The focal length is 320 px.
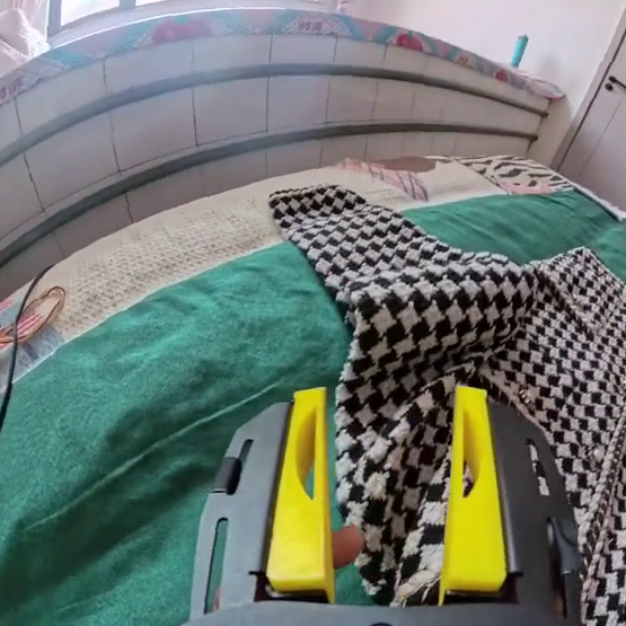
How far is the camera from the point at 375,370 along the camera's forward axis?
247 millimetres

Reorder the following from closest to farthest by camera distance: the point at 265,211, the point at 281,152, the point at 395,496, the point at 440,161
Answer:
1. the point at 395,496
2. the point at 265,211
3. the point at 440,161
4. the point at 281,152

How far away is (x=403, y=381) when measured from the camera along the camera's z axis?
0.827 ft

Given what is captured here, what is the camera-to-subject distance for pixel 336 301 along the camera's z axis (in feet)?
1.14

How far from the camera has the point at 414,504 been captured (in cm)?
19.3

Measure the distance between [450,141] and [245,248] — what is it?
1.72m

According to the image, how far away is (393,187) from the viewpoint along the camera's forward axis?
0.62m

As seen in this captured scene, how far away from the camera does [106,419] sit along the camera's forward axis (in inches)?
9.79

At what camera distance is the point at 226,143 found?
1.02 m

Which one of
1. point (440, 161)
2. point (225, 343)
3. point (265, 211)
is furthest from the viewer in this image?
point (440, 161)

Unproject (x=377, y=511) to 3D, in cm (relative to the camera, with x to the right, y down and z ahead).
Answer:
(4.0, 13.4, 18.5)

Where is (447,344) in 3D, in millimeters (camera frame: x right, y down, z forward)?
(116, 25, 260)

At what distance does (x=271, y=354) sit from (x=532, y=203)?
0.72 meters

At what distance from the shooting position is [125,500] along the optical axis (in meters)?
0.22

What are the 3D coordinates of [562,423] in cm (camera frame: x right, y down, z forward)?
(24.7, 10.0, 23.6)

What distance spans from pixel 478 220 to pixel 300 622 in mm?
611

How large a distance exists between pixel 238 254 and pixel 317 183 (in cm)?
26.7

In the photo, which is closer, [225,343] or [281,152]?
[225,343]

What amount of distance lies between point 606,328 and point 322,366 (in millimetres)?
430

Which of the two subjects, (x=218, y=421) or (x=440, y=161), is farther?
(x=440, y=161)

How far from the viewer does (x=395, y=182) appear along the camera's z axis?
0.65 m

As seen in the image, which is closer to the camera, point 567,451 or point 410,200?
point 567,451

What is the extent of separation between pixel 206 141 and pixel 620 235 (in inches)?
52.17
